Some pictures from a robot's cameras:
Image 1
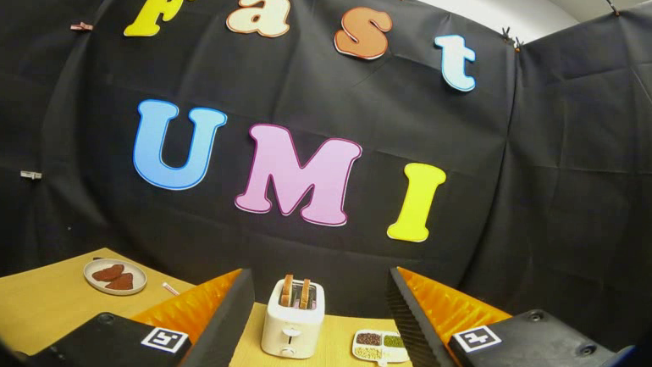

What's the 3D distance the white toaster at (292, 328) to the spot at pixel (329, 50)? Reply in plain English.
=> Looks like 88.3 centimeters.
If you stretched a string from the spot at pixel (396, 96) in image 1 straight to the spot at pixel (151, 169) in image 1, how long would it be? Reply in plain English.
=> Looks like 84.4 centimeters.
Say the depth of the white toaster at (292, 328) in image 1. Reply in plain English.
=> I'd estimate 47.3 centimeters.
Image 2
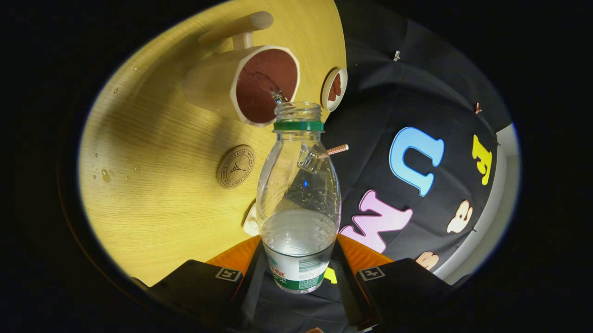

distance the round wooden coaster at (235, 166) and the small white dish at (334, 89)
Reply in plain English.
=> roughly 47.4 centimeters
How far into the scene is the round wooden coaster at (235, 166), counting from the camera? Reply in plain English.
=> Somewhere near 26.3 centimeters.
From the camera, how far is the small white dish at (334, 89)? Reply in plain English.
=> Its depth is about 47.7 centimeters.
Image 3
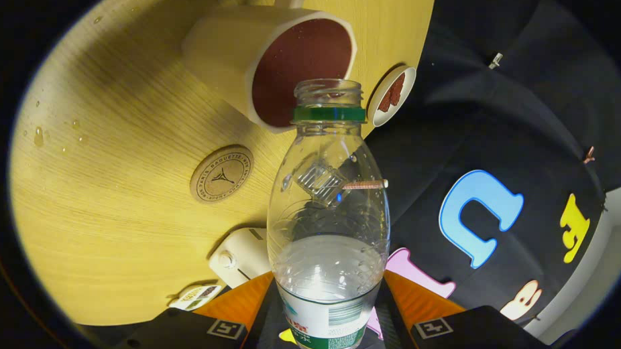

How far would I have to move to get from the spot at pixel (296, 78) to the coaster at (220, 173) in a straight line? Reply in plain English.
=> Straight line: 16.8 centimeters.
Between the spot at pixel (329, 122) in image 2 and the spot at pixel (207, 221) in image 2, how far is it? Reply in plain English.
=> About 66.8 centimeters.
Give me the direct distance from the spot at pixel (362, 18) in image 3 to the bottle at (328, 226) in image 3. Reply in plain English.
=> Close to 34.7 centimeters.
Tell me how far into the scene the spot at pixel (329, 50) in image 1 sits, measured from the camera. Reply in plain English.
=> Depth: 79.9 centimeters.
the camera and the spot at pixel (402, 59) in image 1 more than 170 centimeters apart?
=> no
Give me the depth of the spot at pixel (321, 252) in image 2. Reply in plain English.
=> Looks like 9.6 centimeters.
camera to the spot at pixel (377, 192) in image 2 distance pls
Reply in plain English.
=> It's 60.6 centimeters away.
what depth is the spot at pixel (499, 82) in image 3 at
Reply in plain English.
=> Approximately 56.2 centimeters.
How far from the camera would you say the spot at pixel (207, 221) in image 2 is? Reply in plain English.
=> I'd estimate 24.7 centimeters.
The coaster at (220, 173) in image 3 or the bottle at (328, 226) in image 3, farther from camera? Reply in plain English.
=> It would be the coaster.
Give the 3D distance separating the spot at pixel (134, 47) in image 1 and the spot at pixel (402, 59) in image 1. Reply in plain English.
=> It comes to 100.1 centimeters.
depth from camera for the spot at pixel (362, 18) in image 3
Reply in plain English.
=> It's roughly 24.6 centimeters from the lens.
